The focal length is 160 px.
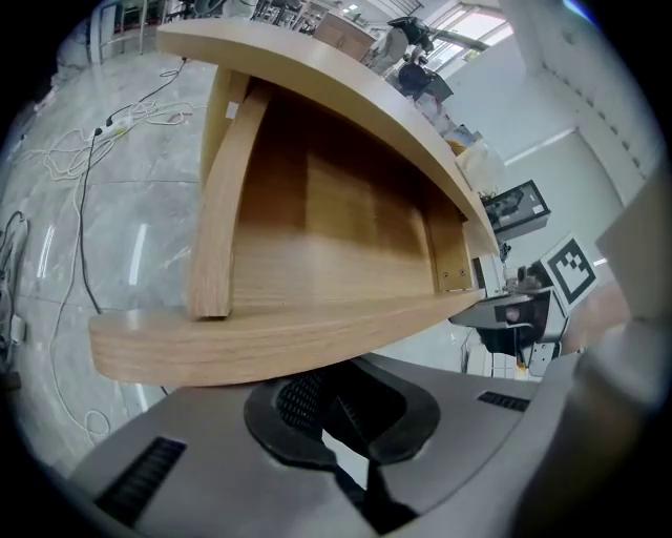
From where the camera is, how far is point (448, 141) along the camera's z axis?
1.37m

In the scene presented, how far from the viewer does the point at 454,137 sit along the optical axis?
1.63 meters

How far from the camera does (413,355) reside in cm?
72.5

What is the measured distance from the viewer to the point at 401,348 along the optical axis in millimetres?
693

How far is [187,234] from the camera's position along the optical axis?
1.270 feet

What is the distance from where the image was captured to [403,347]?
0.70 m

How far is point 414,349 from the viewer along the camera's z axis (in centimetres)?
74.0

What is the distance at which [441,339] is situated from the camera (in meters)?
0.92
